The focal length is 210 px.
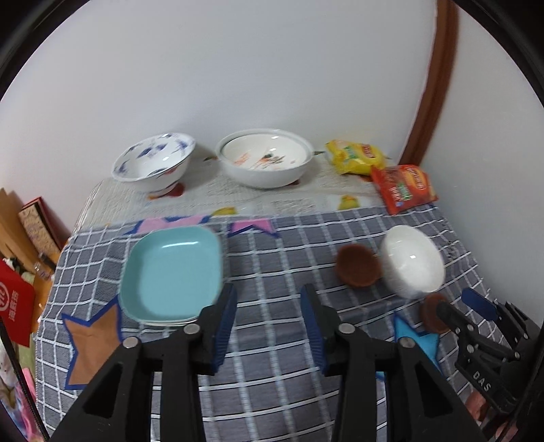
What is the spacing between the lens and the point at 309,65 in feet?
1.170

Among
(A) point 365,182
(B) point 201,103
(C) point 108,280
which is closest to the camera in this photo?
(C) point 108,280

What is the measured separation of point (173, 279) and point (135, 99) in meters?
0.410

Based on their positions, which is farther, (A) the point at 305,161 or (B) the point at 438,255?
(A) the point at 305,161

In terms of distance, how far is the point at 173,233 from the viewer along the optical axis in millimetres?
288

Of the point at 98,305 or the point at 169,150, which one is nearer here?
the point at 98,305

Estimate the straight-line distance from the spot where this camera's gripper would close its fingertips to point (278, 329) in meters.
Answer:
0.121

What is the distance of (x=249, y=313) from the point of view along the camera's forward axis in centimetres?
25.3

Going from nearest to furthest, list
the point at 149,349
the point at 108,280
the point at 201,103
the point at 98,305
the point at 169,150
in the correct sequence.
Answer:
the point at 149,349 → the point at 98,305 → the point at 108,280 → the point at 201,103 → the point at 169,150

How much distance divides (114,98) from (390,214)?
2.207 feet

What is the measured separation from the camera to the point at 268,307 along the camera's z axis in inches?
10.25

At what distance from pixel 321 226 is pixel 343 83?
386 mm

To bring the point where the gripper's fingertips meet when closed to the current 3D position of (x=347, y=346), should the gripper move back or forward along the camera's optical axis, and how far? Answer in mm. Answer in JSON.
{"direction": "back", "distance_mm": 65}

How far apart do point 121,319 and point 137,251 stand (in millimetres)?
105

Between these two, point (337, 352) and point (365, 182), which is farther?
point (365, 182)

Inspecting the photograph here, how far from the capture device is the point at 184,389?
1.75 inches

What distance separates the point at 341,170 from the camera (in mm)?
455

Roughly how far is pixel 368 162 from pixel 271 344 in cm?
44.9

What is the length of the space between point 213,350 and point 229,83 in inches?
19.17

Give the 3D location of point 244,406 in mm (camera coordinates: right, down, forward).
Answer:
(-26, 190, 177)

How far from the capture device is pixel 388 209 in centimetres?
39.8

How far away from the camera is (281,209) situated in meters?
0.368

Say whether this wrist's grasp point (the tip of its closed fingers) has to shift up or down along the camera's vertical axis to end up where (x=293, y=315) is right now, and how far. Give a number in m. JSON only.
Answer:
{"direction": "down", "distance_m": 0.064}

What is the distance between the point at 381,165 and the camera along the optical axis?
0.458 metres

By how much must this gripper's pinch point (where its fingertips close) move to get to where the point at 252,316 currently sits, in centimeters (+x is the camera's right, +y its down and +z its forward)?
(-2.0, 6.5, 12.0)

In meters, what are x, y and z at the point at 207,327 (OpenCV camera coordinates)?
(-0.024, 0.037, 0.077)

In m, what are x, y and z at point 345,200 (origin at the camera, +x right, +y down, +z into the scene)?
(0.154, -0.074, 0.396)
